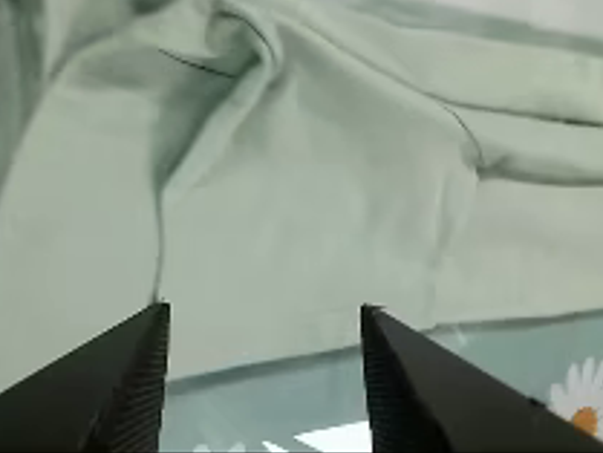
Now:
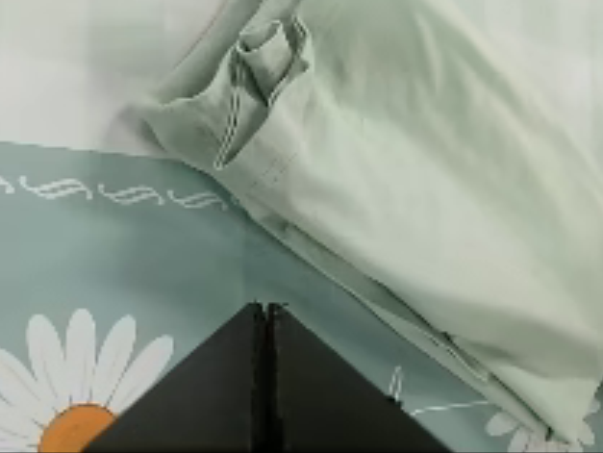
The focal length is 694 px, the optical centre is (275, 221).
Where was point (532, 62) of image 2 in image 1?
out of view
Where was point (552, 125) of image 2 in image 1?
out of view
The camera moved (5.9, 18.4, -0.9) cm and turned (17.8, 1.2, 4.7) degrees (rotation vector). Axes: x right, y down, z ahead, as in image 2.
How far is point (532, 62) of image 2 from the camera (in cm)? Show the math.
In image 1: out of view, so can't triangulate
Estimated depth ≈ 50.1 cm
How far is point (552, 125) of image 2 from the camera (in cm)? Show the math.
In image 1: out of view, so can't triangulate
Estimated depth ≈ 50.5 cm
